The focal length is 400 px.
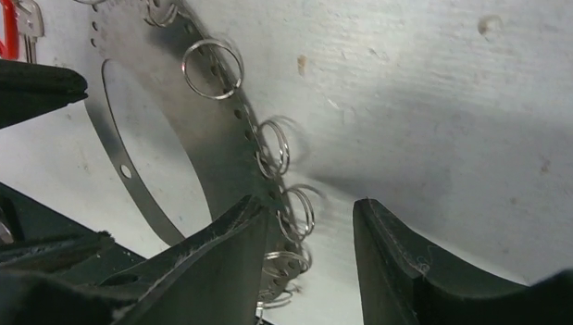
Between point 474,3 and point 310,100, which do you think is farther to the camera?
point 310,100

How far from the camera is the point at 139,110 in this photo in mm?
207

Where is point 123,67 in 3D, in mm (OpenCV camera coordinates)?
(-78, -46, 198)

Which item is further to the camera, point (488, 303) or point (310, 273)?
point (310, 273)

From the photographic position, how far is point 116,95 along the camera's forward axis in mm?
212

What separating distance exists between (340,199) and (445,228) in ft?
0.14

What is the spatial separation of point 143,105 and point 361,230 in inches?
5.29

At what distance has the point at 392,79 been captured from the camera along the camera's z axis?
0.13 metres

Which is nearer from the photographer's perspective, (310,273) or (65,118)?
(310,273)

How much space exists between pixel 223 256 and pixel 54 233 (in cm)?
31.7

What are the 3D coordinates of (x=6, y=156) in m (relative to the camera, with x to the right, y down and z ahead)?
(-0.218, -0.005, 0.328)

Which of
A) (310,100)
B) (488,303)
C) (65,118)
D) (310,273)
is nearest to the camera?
(488,303)

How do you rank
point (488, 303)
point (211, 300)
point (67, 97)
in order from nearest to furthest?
point (488, 303) → point (211, 300) → point (67, 97)

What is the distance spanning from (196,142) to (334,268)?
3.42 inches

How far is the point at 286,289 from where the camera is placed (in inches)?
8.23

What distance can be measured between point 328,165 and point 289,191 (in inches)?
1.03

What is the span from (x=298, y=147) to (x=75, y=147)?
6.62 inches

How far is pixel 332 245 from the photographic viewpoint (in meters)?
0.18

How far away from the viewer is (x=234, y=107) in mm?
170

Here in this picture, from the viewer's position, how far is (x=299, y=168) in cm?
16.6

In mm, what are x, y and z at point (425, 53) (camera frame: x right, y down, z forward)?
(42, -33, 117)

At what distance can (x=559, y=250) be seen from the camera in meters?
0.12

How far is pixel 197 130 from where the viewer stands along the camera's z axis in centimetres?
18.9
